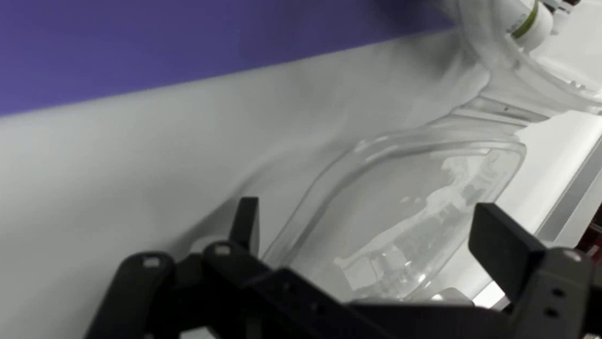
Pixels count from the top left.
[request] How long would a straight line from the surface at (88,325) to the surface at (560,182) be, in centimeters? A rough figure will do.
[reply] about 45 centimeters
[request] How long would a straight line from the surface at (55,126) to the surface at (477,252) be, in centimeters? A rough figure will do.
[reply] about 15 centimeters
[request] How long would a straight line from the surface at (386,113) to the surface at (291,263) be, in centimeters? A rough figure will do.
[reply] about 9 centimeters
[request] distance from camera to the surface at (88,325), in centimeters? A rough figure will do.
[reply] about 14 centimeters
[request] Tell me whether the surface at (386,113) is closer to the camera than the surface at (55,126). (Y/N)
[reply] N
